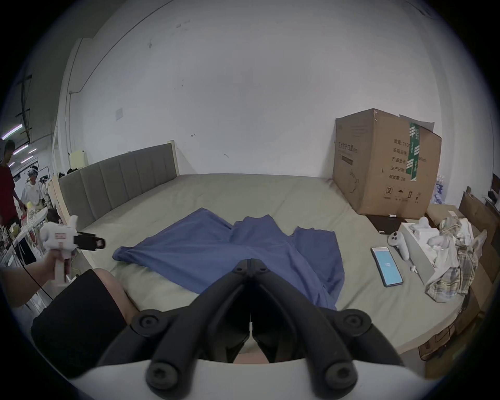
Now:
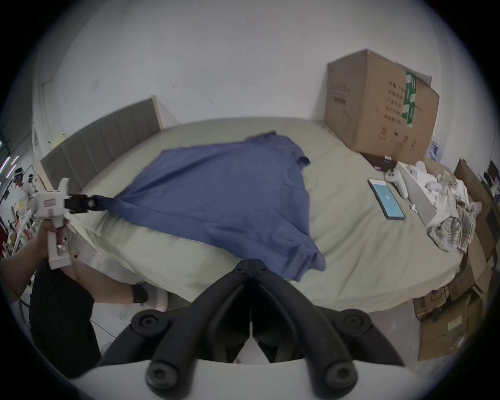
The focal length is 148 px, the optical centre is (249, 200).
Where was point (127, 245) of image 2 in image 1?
[142, 299]
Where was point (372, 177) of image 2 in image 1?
[375, 245]
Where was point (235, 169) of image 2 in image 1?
[246, 239]
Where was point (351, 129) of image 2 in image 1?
[358, 191]
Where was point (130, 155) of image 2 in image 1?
[145, 199]
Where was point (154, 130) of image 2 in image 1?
[171, 176]
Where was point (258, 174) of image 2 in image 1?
[267, 247]
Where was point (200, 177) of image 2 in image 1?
[214, 244]
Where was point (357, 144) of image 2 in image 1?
[363, 206]
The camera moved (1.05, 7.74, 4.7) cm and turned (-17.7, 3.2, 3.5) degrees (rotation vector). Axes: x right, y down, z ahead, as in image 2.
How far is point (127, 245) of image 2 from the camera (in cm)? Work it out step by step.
Match in image 1: (142, 299)
Lens distortion: too large to triangulate
Depth by eye ~ 26.2 cm
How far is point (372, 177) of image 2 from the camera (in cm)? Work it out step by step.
Match in image 1: (375, 245)
Lens distortion: too large to triangulate
Depth by eye ~ 40.4 cm
